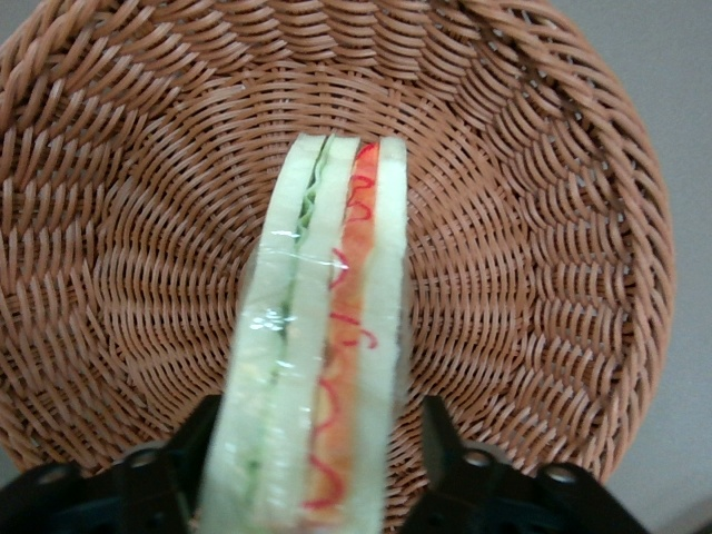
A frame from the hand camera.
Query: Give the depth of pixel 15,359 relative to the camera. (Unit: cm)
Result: 19.3
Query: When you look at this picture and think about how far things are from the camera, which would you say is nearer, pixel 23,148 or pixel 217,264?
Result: pixel 23,148
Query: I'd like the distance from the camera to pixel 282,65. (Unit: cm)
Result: 19.1
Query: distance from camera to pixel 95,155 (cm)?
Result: 19.3
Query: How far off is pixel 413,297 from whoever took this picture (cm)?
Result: 21.3
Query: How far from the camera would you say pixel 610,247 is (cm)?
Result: 16.9
